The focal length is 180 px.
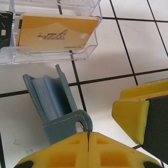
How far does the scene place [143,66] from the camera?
29.3cm

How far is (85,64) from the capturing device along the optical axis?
24.4cm

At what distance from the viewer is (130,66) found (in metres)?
0.28

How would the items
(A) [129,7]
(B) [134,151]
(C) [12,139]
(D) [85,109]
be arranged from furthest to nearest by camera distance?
(A) [129,7]
(D) [85,109]
(C) [12,139]
(B) [134,151]

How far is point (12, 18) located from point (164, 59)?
10.56 inches

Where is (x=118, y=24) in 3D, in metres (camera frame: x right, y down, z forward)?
(0.057, -0.100, 0.294)

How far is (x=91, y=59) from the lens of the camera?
250 millimetres

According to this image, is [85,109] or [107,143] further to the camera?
[85,109]

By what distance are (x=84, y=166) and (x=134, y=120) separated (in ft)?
0.27

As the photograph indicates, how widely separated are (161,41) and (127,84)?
0.439 ft

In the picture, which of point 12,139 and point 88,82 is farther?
point 88,82

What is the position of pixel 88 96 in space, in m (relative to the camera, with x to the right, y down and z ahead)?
(0.006, 0.015, 0.233)

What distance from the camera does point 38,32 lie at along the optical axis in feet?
0.61

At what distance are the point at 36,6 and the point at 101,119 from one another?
0.17 metres

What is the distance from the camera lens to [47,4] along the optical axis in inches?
9.49

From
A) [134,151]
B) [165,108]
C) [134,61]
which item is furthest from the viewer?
[134,61]

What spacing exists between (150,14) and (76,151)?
1.122ft

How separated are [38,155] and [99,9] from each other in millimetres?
262

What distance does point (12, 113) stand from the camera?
0.19 m

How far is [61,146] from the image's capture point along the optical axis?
77mm

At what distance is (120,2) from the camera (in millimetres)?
312

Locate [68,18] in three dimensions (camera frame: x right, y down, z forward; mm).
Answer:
(-17, -68, 184)

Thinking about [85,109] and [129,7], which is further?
[129,7]
